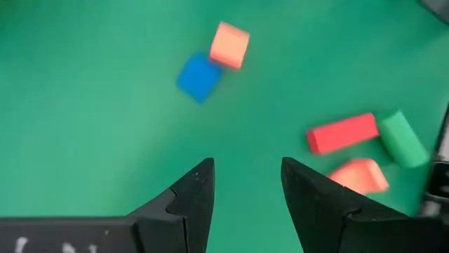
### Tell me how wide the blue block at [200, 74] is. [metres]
Approximately 0.031 metres.

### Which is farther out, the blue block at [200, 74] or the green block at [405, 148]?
The green block is deeper.

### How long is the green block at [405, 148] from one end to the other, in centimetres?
6.0 centimetres or so.

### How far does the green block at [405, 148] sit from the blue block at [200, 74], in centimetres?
roughly 22.1 centimetres

